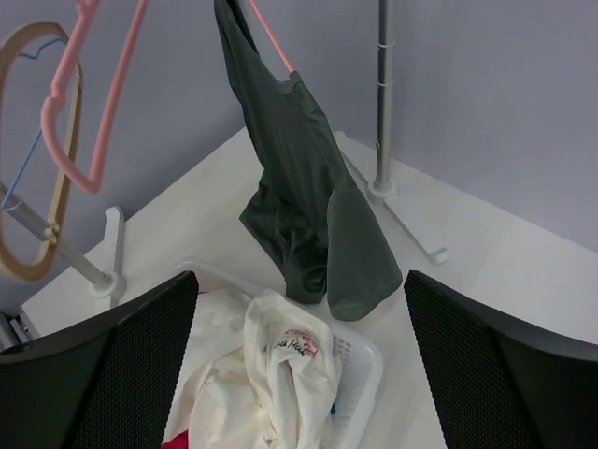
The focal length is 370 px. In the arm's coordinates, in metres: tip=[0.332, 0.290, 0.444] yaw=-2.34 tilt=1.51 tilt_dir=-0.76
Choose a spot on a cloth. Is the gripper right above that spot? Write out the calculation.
Cloth: pixel (264, 395)
Where the gripper would land: (341, 419)
Error right in the image ≈ -0.082 m
Error up in the image ≈ 0.022 m
Image right, in the arm's axes = (cos(yaw), sin(yaw)) = (cos(-2.34), sin(-2.34)) = (-0.696, -0.718)
Image up, in the arm's axes = (-sin(yaw), cos(yaw)) = (0.718, -0.696)
Move = error right × image right + error up × image up = -0.082 × (-0.696, -0.718) + 0.022 × (0.718, -0.696) = (0.073, 0.044) m
Goal = tip + move = (0.332, 0.290) + (0.073, 0.044) = (0.405, 0.334) m
Length of the move = √(0.073² + 0.044²) = 0.085 m
Lined up (within 0.02 m)? 0.085 ≥ 0.02, so no
